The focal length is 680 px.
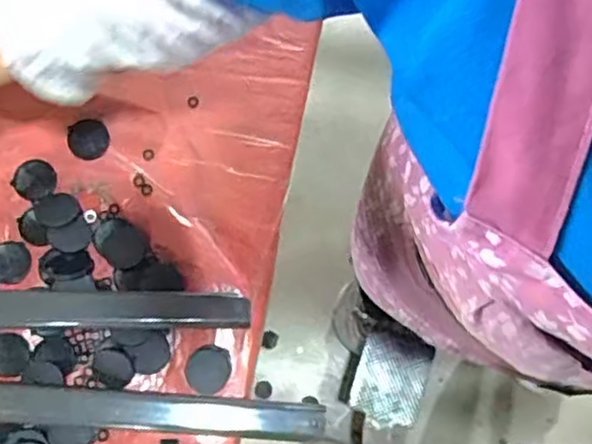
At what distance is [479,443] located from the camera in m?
1.34

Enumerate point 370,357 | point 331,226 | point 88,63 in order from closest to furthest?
1. point 88,63
2. point 370,357
3. point 331,226

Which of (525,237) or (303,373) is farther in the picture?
(303,373)

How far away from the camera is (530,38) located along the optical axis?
0.726 ft

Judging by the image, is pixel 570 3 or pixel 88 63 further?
pixel 88 63

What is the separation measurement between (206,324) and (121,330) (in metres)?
0.07

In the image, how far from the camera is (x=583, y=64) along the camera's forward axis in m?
0.22

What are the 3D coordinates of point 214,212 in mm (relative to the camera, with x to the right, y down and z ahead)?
(-68, -8, 566)

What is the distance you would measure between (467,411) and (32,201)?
103.7cm

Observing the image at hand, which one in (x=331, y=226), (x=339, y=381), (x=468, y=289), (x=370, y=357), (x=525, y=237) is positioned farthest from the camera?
(x=331, y=226)

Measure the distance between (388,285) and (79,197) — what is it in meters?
0.36

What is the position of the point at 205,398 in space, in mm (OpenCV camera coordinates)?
(-73, 141, 539)

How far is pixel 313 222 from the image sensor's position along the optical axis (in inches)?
58.35

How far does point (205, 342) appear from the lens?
0.55m

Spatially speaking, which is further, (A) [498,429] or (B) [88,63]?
(A) [498,429]

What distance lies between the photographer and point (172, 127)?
57.8cm

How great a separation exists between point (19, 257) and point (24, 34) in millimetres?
217

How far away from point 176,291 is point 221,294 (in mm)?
36

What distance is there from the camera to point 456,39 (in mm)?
250

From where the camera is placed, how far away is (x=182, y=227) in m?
0.56

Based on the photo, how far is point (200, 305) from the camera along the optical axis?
1.762ft

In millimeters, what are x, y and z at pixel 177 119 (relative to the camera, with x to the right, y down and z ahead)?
(-102, -88, 580)

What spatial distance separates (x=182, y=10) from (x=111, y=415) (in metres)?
0.32
